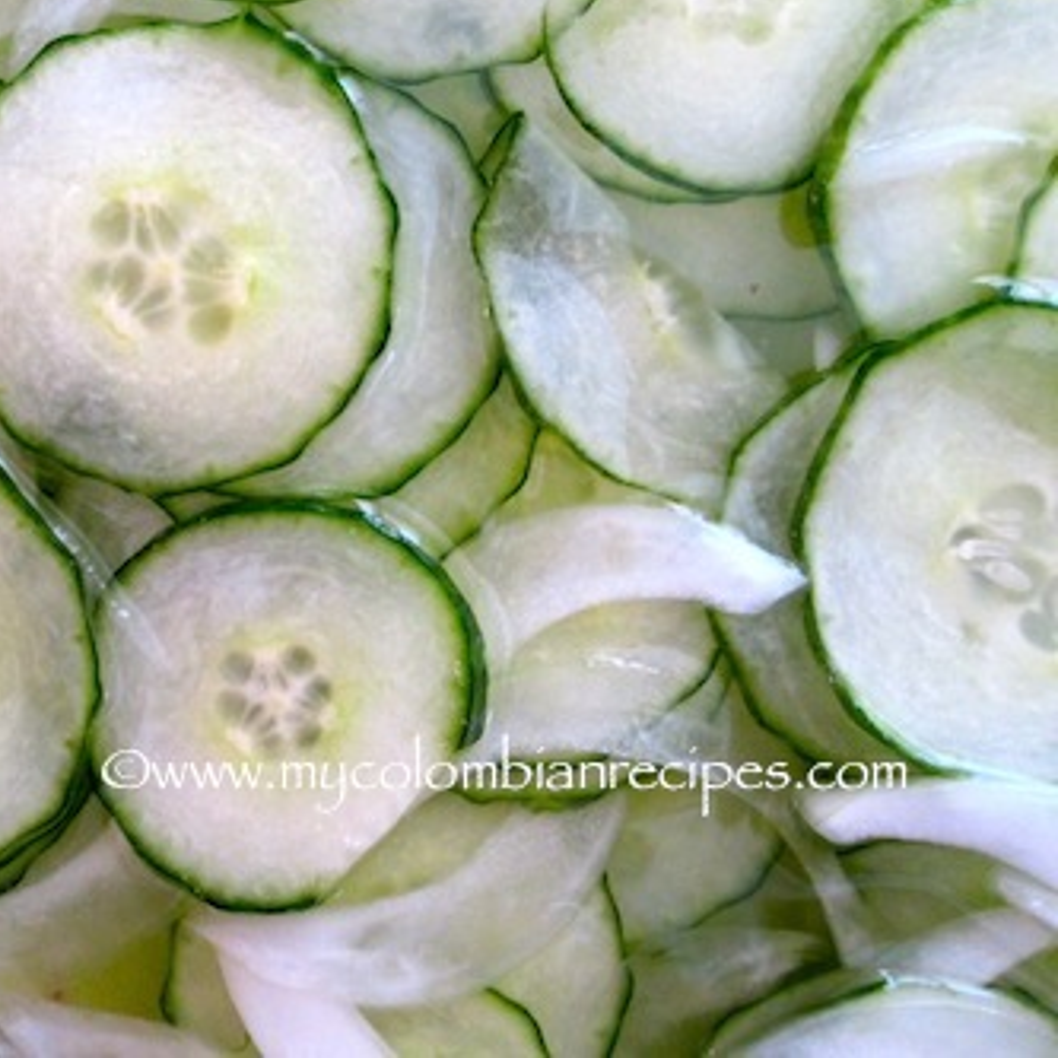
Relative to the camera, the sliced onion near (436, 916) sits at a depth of 0.312 m.
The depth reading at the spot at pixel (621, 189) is 0.324 m.
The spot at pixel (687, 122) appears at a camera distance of 0.317 m.
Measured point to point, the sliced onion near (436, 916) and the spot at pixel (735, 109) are 0.086 m apart.
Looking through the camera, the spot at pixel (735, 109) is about 0.317 m away.
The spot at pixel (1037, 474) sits 0.307 m from the camera.
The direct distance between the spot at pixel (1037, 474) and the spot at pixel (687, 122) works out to 0.049 m.
